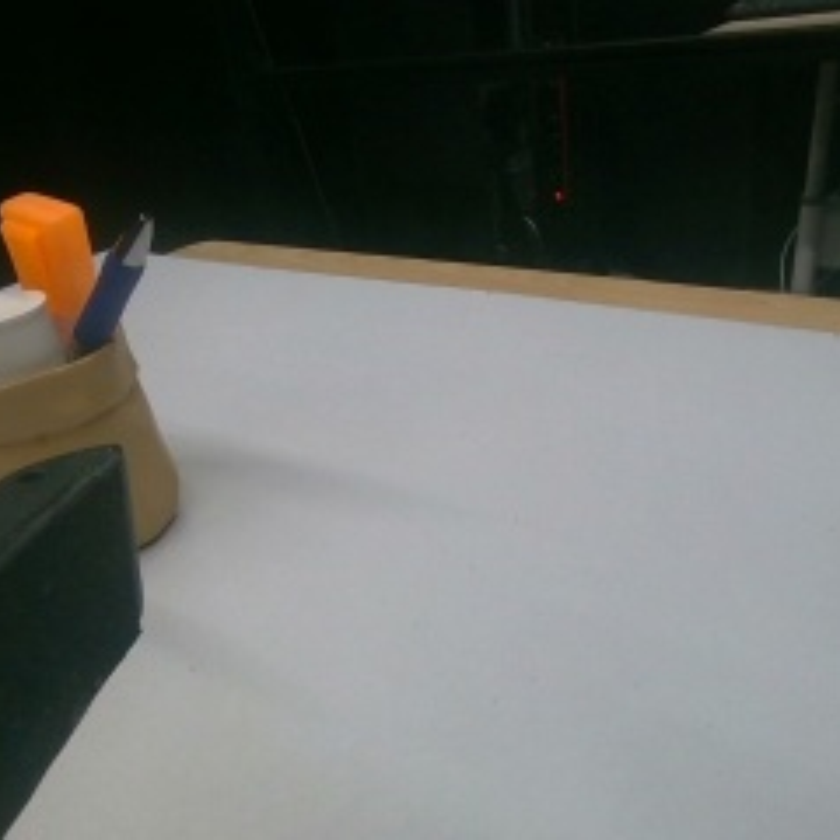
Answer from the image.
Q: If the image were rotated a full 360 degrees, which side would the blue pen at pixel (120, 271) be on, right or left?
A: Left.
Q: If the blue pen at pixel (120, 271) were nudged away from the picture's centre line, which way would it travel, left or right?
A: Left.
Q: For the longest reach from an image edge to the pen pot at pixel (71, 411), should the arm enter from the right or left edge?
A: Right.
